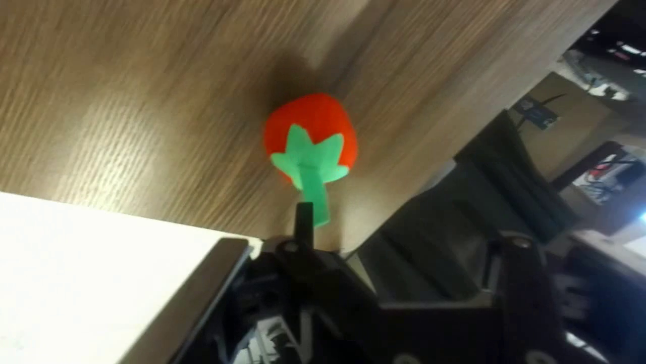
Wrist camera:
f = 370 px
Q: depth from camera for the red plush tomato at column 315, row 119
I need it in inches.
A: 7.7
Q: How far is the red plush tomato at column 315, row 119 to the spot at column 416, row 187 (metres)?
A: 0.164
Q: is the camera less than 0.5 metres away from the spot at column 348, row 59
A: yes
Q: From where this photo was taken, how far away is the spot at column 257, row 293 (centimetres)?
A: 10.9
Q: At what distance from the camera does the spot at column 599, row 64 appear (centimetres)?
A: 102.3
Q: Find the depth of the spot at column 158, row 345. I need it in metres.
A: 0.079
